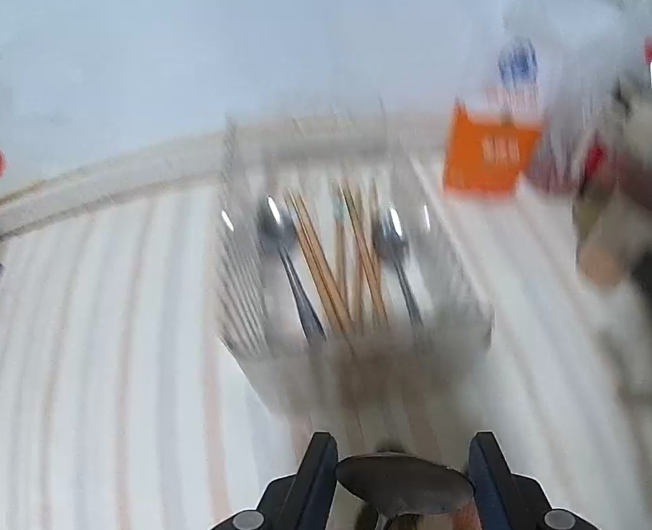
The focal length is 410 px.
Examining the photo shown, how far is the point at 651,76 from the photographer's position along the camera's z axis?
0.294 meters

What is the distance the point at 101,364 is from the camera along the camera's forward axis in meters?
0.327

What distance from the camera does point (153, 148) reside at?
17.66 inches

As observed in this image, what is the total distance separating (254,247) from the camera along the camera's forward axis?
39.8cm

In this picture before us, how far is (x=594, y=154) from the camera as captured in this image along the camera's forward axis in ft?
1.180

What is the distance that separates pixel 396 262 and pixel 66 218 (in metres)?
0.427

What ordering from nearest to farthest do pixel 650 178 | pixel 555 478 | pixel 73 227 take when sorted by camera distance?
1. pixel 555 478
2. pixel 650 178
3. pixel 73 227

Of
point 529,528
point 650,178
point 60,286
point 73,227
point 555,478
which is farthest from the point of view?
point 73,227

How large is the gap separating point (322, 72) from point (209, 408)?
1.143 feet

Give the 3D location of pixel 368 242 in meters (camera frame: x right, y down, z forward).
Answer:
(0.042, -0.023, 0.413)

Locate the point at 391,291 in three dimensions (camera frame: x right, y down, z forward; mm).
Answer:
(60, 24, 373)

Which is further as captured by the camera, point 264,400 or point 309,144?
point 309,144

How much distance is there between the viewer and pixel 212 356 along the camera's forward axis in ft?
1.088

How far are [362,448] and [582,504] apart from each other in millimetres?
184

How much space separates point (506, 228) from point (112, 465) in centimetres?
46.1

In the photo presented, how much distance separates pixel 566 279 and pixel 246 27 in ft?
1.403

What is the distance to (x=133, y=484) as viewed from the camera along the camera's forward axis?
10.15 inches

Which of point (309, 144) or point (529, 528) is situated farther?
point (309, 144)

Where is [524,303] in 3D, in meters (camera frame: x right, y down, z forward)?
(0.193, 0.034, 0.364)

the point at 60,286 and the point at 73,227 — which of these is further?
the point at 73,227

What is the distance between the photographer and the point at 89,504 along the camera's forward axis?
0.244 m

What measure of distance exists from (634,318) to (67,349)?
1.939ft

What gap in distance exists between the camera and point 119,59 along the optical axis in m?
0.356
